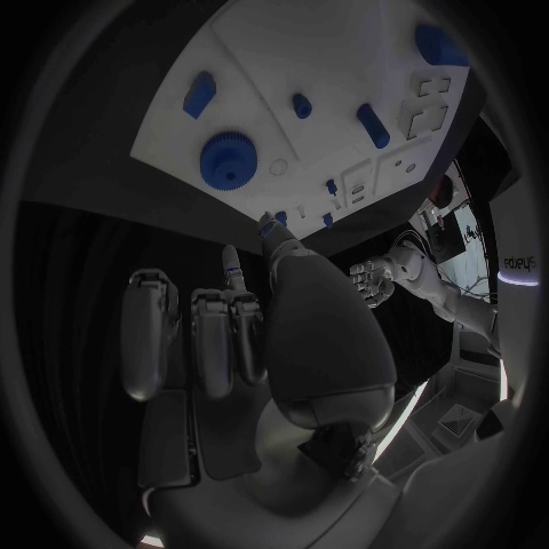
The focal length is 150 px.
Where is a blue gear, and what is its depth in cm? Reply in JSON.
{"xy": [229, 159], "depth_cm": 12.2}
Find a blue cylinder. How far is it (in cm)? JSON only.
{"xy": [372, 125], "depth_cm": 9.6}
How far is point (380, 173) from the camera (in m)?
0.200
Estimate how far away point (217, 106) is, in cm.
9.1
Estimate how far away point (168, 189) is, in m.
0.146
